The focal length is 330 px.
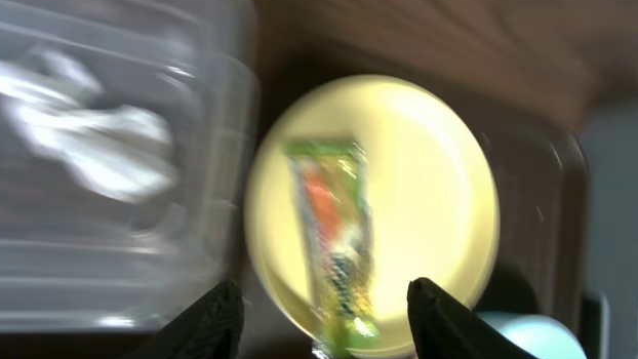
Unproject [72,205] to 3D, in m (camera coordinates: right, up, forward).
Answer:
(-0.135, -0.014, 0.181)

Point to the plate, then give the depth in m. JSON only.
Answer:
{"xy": [433, 198], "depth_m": 0.257}

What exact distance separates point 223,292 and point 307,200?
0.139 metres

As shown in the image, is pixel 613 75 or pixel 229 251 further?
pixel 613 75

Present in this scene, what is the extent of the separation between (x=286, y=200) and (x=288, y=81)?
0.083 meters

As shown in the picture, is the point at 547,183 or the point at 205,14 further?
the point at 547,183

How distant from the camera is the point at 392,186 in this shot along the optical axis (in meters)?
0.249

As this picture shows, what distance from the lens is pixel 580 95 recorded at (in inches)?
12.61

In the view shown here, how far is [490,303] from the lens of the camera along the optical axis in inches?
10.76

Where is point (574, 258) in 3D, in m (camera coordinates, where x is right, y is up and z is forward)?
(0.230, -0.071, 0.294)

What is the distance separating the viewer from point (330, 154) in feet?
0.747

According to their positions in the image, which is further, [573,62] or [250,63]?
[573,62]

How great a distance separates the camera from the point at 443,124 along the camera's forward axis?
0.247 m

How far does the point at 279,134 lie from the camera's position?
20.7 cm

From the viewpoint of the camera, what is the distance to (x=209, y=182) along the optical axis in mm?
208

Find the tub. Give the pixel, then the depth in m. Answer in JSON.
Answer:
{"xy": [116, 270], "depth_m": 0.195}

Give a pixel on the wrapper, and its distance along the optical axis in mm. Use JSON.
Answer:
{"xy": [335, 248], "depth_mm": 227}

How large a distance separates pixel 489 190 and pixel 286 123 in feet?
0.532

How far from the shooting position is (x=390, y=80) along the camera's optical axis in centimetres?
22.9

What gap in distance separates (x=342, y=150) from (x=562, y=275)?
0.238 m
